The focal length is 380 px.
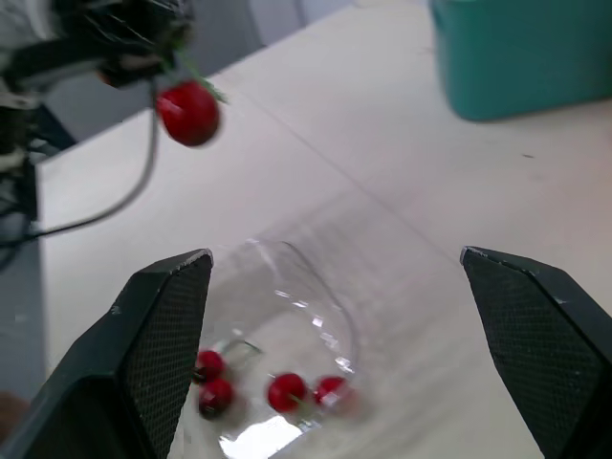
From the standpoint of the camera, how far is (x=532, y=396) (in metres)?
0.073

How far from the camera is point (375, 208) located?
1.387 feet

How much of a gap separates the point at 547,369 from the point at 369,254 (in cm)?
31.5

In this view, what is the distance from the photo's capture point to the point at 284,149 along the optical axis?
54.9 cm

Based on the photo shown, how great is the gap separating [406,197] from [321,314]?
0.169 m

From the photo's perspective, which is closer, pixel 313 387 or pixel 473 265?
pixel 473 265

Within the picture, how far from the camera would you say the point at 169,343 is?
0.071m

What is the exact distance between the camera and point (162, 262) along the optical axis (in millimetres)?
84

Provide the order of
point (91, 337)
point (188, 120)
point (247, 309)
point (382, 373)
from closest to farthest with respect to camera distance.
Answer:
point (91, 337) → point (188, 120) → point (382, 373) → point (247, 309)

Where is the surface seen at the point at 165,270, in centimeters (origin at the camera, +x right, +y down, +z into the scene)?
(-2.9, 0.8, 7.6)

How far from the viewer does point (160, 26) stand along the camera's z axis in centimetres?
18.6

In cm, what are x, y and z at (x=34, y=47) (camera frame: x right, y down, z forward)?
(-12.9, -8.7, 17.5)

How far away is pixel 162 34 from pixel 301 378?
26.3 cm

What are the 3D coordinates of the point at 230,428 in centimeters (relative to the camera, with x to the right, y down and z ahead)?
(-6.1, 15.9, 29.9)

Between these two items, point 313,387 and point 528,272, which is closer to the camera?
point 528,272

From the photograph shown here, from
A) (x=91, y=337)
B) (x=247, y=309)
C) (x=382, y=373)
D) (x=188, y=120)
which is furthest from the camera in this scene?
(x=247, y=309)

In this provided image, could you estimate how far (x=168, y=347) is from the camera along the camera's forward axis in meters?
0.071

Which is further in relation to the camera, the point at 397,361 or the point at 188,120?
the point at 397,361

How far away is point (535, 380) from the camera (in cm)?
7.1

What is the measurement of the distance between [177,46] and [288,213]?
10.76 inches

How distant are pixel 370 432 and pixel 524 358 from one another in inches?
9.05

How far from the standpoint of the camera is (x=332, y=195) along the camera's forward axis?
45.7 cm

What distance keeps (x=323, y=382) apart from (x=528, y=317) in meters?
0.232
